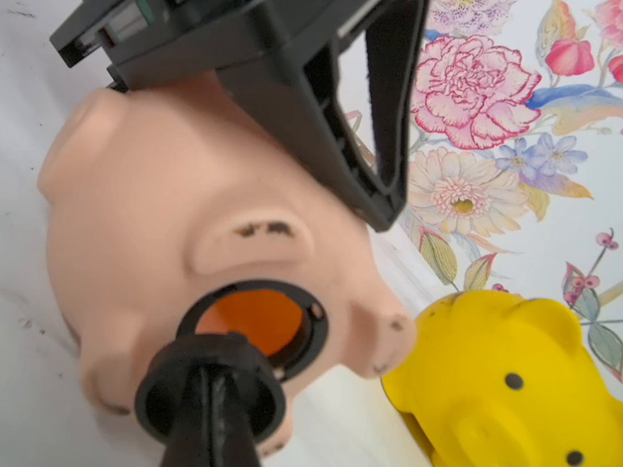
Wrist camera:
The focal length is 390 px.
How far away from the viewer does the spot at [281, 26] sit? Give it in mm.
68 millimeters

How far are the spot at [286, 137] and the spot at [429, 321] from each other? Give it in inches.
8.5 inches

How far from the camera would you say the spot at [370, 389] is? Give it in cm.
27.2 centimeters

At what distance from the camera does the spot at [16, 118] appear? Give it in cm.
14.5 centimeters

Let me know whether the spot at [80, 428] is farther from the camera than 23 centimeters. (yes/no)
no

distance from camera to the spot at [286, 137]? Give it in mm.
89 millimeters

